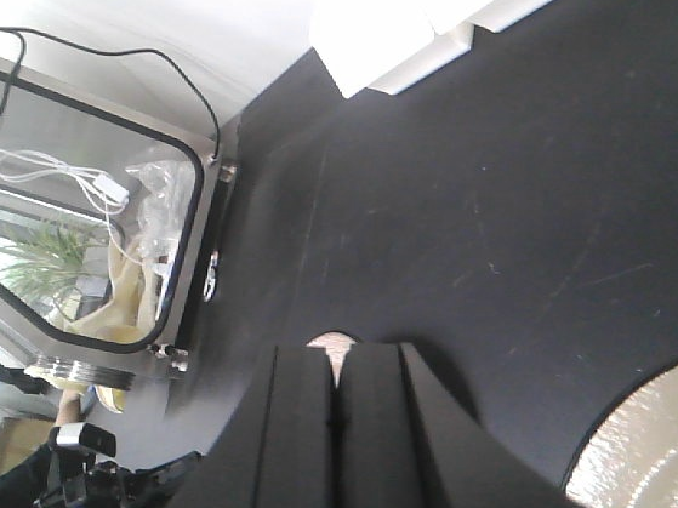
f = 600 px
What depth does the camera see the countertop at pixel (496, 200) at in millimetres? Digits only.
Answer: 480
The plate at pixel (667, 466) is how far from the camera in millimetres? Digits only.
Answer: 268
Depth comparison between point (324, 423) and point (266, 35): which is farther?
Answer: point (266, 35)
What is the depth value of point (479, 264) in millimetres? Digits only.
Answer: 474
